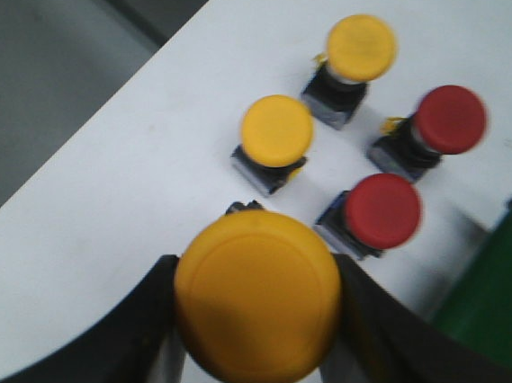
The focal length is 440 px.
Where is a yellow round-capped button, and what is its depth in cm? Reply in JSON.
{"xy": [256, 280], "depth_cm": 10.0}
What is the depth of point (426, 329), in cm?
8.2
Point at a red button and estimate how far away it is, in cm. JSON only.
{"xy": [382, 204], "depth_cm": 21.6}
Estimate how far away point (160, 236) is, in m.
0.282
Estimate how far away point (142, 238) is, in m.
0.281
